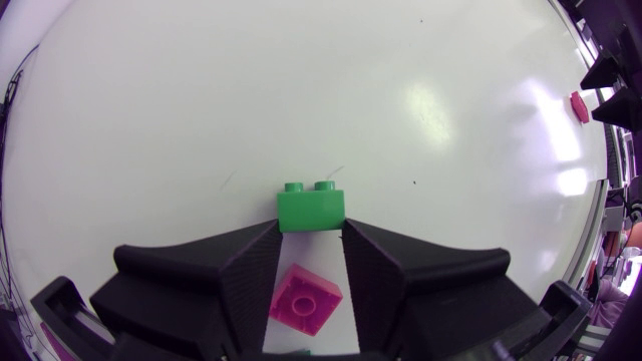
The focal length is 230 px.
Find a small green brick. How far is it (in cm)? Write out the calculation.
Location: (311, 209)
Endpoints: (278, 208), (343, 204)
Span in the image = √((343 - 278)² + (208 - 204)²) = 65 px
True span ≈ 3.0 cm
Distance = focal length · true span / span in the image = 230 · 3.0 / 65 = 10.6 cm
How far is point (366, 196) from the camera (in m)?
0.138
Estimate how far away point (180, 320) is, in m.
0.032
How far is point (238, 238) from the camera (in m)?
0.071
